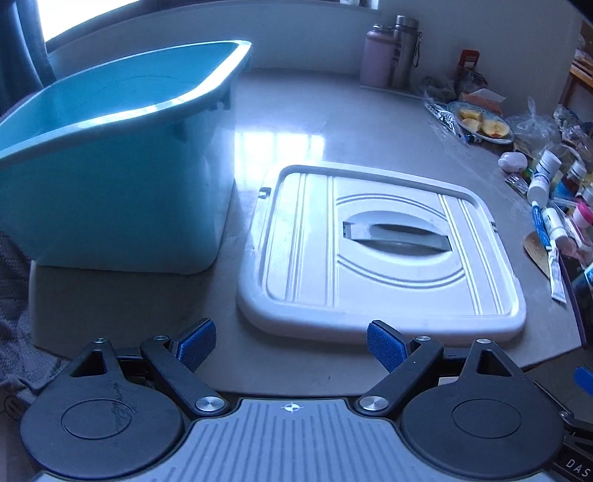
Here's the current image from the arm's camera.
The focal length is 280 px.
<question>Compute the depth of pixel [227, 68] in camera coordinates. Report lengths in centimetres.</question>
<answer>15.2 cm</answer>
<question>Depth-wise, which is further back, pixel [424, 97] or pixel [345, 272]?</question>
<answer>Pixel [424, 97]</answer>
<question>Give the range difference of pixel [518, 303] relative to pixel [199, 159]. Report lengths in centimetres.</question>
<answer>6.6 cm</answer>
<question>Need to know if pixel [79, 348] is further from the camera than pixel [300, 98].</question>
<answer>No</answer>
<question>What distance is there between pixel [300, 98] and pixel [424, 97], in centimetres?</question>
<answer>34.2 cm</answer>
<question>Quick check: how far is pixel [518, 303] from pixel [199, 159], in centimetres?</question>
<answer>33.4 cm</answer>
